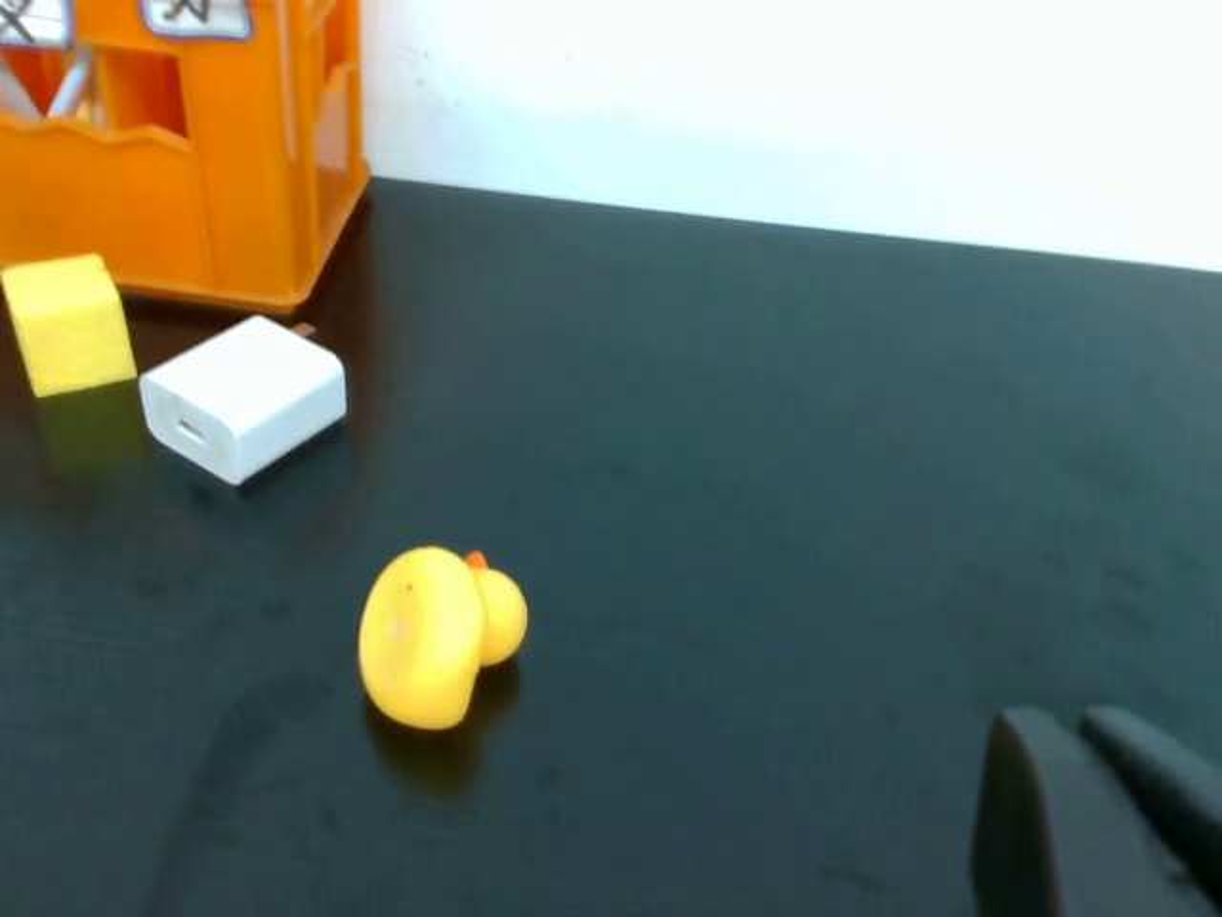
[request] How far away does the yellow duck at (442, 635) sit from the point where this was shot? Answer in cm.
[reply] 32.7 cm
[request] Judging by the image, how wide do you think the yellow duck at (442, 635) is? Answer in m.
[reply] 0.054 m
